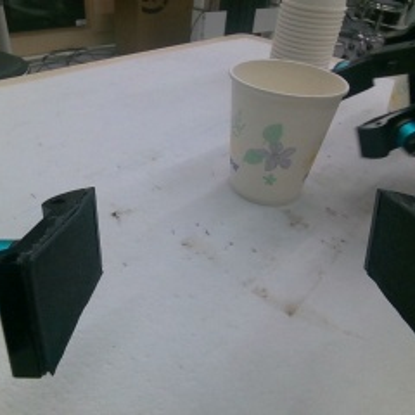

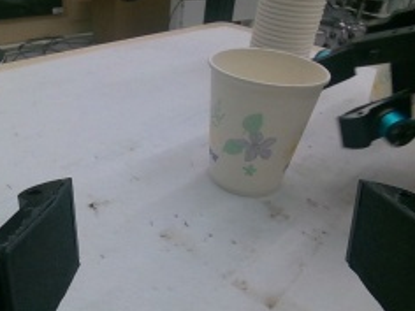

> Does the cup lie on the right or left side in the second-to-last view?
Right.
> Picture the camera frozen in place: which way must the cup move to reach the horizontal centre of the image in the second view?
Left.
